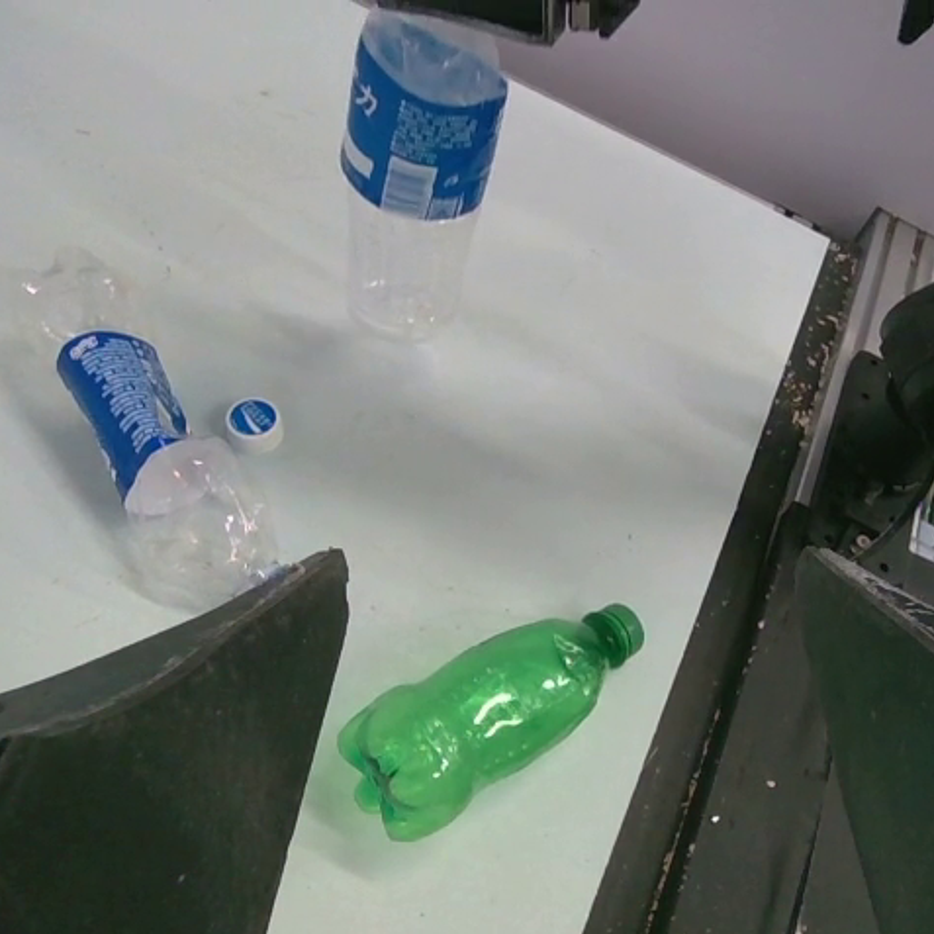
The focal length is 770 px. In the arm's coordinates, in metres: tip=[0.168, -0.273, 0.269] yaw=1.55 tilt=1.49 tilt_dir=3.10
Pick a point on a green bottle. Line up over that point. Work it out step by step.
Green bottle: at (437, 739)
Spot straight below the gripper: (456, 797)
Gap right in the picture ≈ -0.010 m
Gap up in the picture ≈ 0.021 m
Picture right, in the arm's axes = (cos(yaw), sin(yaw)) = (cos(1.55), sin(1.55)) = (0.021, 1.000)
Picture up, in the arm's axes = (-sin(yaw), cos(yaw)) = (-1.000, 0.021)
Move = gap right * picture right + gap up * picture up = -0.010 * (0.021, 1.000) + 0.021 * (-1.000, 0.021) = (-0.021, -0.010) m
Goal = tip + move = (0.168, -0.273) + (-0.021, -0.010) = (0.147, -0.283) m
Distance to move = sqrt((-0.021)^2 + (-0.010)^2) = 0.023 m
Lined up before the move (within 0.02 m)? 0.023 >= 0.02, so no
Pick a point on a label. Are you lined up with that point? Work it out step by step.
Label: at (114, 376)
Spot straight below the gripper: (456, 797)
Gap right in the picture ≈ -0.182 m
Gap up in the picture ≈ 0.178 m
Picture right, in the arm's axes = (cos(yaw), sin(yaw)) = (cos(1.55), sin(1.55)) = (0.021, 1.000)
Picture up, in the arm's axes = (-sin(yaw), cos(yaw)) = (-1.000, 0.021)
Move = gap right * picture right + gap up * picture up = -0.182 * (0.021, 1.000) + 0.178 * (-1.000, 0.021) = (-0.182, -0.178) m
Goal = tip + move = (0.168, -0.273) + (-0.182, -0.178) = (-0.014, -0.451) m
Distance to move = sqrt((-0.182)^2 + (-0.178)^2) = 0.255 m
Lined up (within 0.02 m)? 0.255 >= 0.02, so no
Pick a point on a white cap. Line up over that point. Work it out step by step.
White cap: at (253, 421)
Spot straight below the gripper: (456, 797)
Gap right in the picture ≈ -0.128 m
Gap up in the picture ≈ 0.201 m
Picture right, in the arm's axes = (cos(yaw), sin(yaw)) = (cos(1.55), sin(1.55)) = (0.021, 1.000)
Picture up, in the arm's axes = (-sin(yaw), cos(yaw)) = (-1.000, 0.021)
Move = gap right * picture right + gap up * picture up = -0.128 * (0.021, 1.000) + 0.201 * (-1.000, 0.021) = (-0.204, -0.124) m
Goal = tip + move = (0.168, -0.273) + (-0.204, -0.124) = (-0.036, -0.397) m
Distance to move = sqrt((-0.204)^2 + (-0.124)^2) = 0.239 m
Lined up before the move (within 0.02 m)? 0.239 >= 0.02, so no
